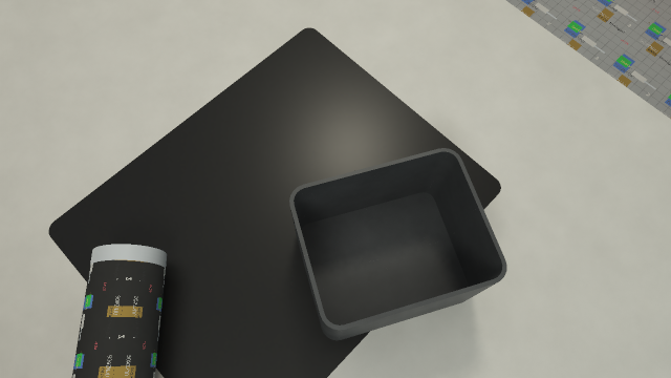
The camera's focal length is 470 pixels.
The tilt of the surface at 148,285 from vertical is 34 degrees.
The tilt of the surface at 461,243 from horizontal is 90 degrees.
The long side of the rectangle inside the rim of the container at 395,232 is 15.5 centimetres.
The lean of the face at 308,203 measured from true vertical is 0 degrees.
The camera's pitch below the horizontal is 68 degrees.
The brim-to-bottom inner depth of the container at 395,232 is 10.2 centimetres.
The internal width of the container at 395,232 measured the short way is 12.3 centimetres.
